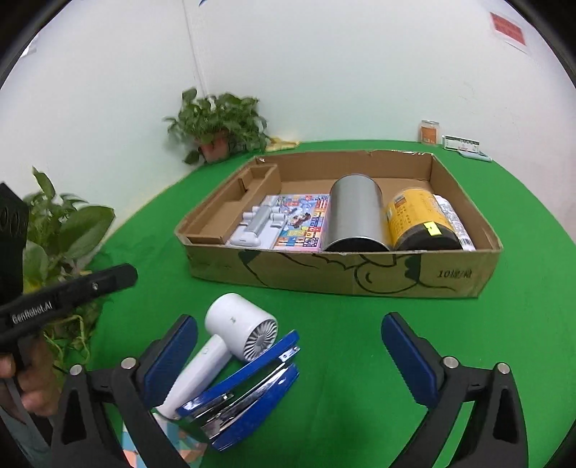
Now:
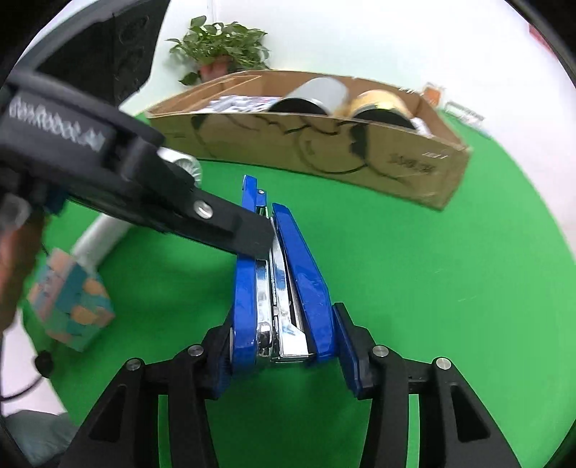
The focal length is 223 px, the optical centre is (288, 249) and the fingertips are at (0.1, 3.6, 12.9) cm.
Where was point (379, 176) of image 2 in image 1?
[427, 288]
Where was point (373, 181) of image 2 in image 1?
[422, 293]
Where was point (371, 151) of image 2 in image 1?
[422, 272]
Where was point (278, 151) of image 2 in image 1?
[335, 281]
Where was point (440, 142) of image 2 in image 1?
[480, 252]
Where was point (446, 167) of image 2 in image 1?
[482, 267]
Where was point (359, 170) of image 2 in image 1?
[411, 288]
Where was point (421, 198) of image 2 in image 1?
[461, 295]
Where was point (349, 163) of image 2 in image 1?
[402, 284]
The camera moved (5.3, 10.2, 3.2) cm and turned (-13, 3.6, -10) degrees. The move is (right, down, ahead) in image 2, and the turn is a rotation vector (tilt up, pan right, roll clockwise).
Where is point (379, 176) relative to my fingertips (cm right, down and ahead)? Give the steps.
Same point in image 1: (427, 288)
Lens distortion: too large to triangulate
Estimated depth ≈ 21.9 cm
Right of the camera ≈ 9.9 cm
Down from the camera ≈ -8.0 cm
From the fingertips = (right, down, depth) − fingertips = (9.9, -8.0, 21.9) − (0.1, 3.6, 12.9) = (9.8, -11.6, 9.0) cm
If I closed now, would that point be between the fingertips? no
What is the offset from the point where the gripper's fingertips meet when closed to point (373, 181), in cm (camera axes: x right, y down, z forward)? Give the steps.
Same point in image 1: (422, 293)
Lens distortion: too large to triangulate
Estimated depth ≈ 22.7 cm
Right of the camera ≈ 9.5 cm
Down from the camera ≈ -7.6 cm
From the fingertips = (right, down, depth) − fingertips = (9.5, -7.6, 22.7) − (0.1, 3.6, 12.9) = (9.4, -11.2, 9.8) cm
If I closed now, would that point be between the fingertips? no
